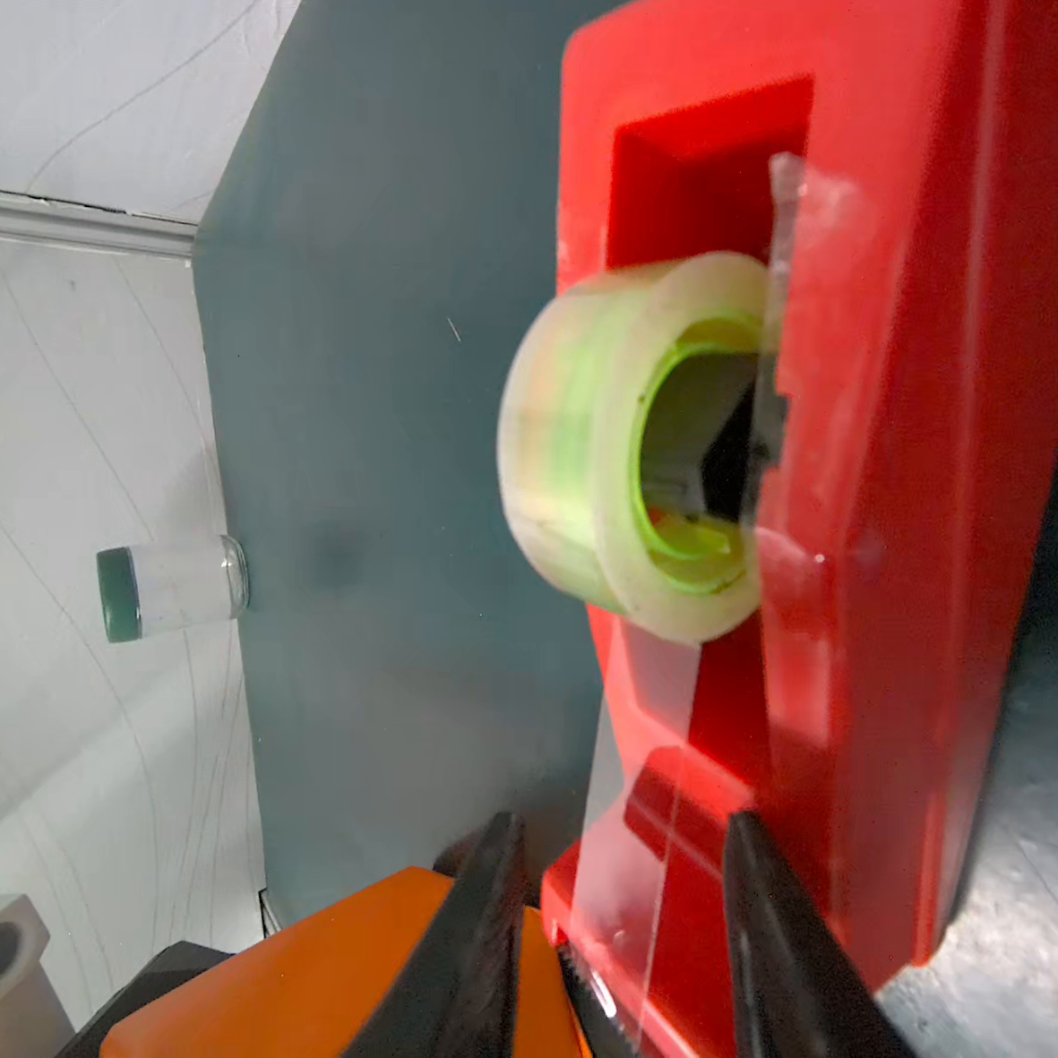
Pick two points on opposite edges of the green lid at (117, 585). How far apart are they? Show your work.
Physical size ≈ 8.0 cm
Opposite edges: (112, 548), (125, 640)
Apparent size = sqrt((125 - 112)^2 + (640 - 548)^2) = 93 px
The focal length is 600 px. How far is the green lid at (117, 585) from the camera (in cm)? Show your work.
Depth = focal length * physical size / apparent size = 600 * 8.0 / 93 = 51.6 cm
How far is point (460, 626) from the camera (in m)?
0.278
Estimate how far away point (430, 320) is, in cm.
27.2
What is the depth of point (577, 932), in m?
0.105
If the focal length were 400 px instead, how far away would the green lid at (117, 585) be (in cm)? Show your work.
Depth = focal length * physical size / apparent size = 400 * 8.0 / 93 = 34.4 cm
